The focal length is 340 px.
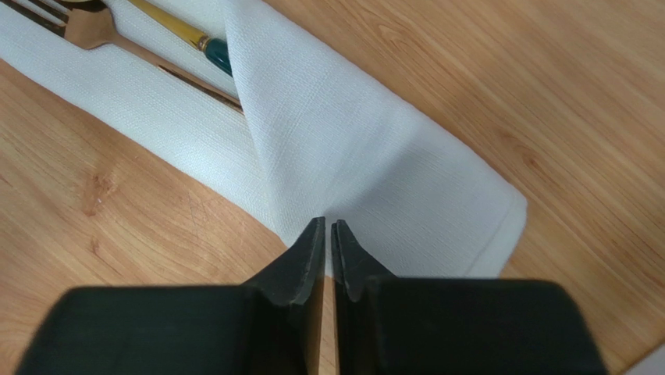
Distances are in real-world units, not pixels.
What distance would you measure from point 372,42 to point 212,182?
0.328ft

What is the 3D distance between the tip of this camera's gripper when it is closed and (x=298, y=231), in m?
0.014

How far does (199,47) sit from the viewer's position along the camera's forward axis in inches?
5.77

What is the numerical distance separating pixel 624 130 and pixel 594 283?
0.235 ft

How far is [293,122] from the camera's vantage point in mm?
143

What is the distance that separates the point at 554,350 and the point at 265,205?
137 mm

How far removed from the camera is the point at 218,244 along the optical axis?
0.582 feet

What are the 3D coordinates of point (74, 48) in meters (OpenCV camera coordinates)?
(-0.118, -0.064, 0.155)

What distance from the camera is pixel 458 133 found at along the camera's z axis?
156 millimetres

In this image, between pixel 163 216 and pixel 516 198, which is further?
pixel 163 216

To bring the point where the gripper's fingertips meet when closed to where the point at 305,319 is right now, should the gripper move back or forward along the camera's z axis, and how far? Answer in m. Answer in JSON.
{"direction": "back", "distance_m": 0.075}

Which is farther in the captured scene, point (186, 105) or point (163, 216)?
point (163, 216)

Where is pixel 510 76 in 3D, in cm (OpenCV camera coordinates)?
(8.2, -4.9, 15.0)

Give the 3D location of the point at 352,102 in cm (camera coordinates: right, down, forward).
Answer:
(1.0, -3.5, 14.2)

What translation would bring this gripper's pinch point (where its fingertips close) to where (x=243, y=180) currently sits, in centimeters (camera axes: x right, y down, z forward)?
(-3.9, -2.0, 0.9)

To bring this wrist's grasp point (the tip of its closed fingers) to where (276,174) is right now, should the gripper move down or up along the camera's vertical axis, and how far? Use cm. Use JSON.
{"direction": "up", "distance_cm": 2.2}

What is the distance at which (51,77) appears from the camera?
15.7 cm

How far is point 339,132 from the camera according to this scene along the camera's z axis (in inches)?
5.63

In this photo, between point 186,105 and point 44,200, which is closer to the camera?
point 186,105

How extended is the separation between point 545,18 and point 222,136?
0.152 m

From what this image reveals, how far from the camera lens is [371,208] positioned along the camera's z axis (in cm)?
14.7

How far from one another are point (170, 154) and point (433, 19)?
13.7cm

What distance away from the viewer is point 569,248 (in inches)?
6.18

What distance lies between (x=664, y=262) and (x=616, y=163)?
51 mm

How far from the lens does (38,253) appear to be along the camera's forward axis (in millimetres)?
191
